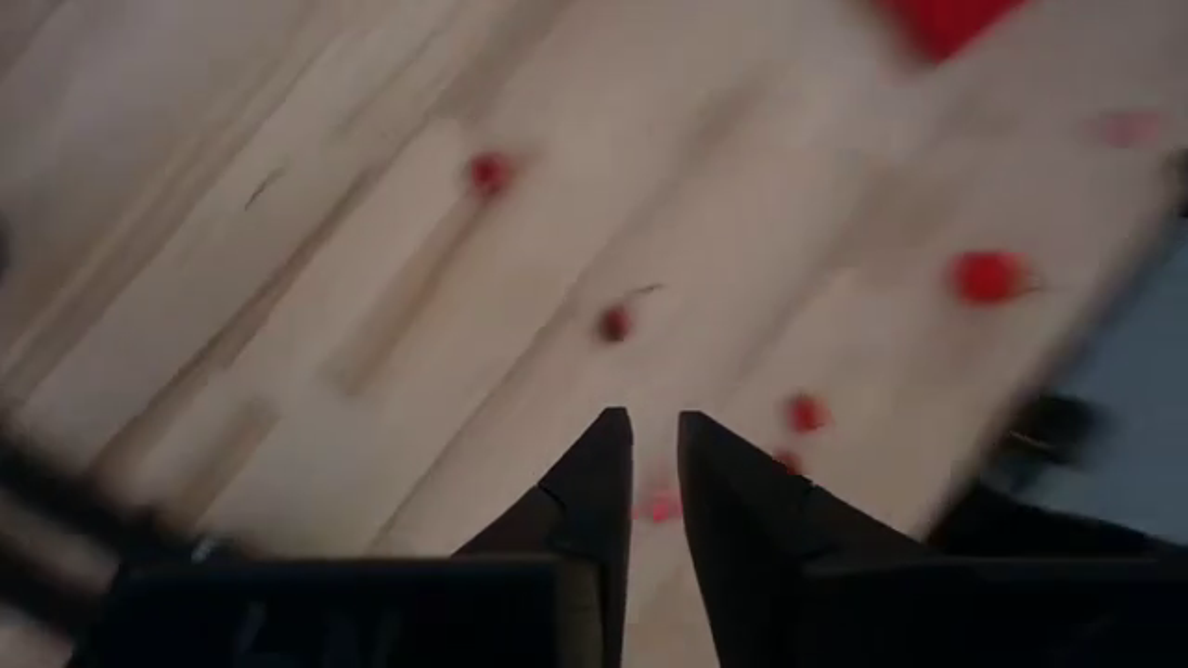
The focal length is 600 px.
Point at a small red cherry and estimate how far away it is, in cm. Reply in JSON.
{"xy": [988, 269], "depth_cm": 43.9}
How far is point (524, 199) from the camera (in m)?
0.385
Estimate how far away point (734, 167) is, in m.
0.412
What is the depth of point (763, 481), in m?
0.076
